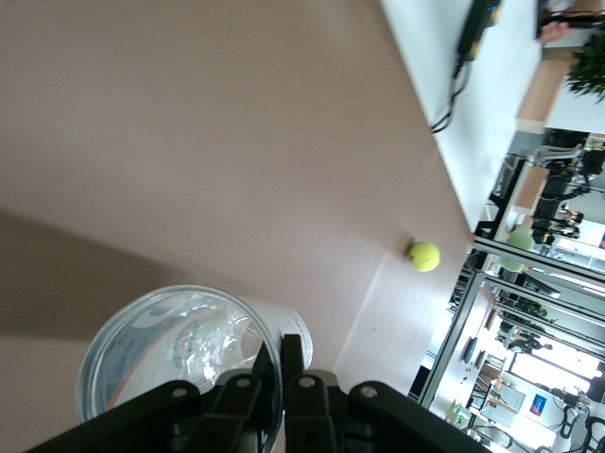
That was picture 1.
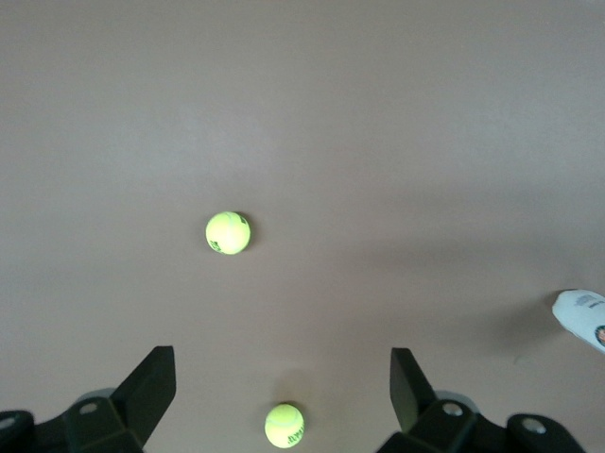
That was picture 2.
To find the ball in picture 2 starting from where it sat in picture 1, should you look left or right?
Left

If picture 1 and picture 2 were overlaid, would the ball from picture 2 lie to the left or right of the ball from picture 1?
Left

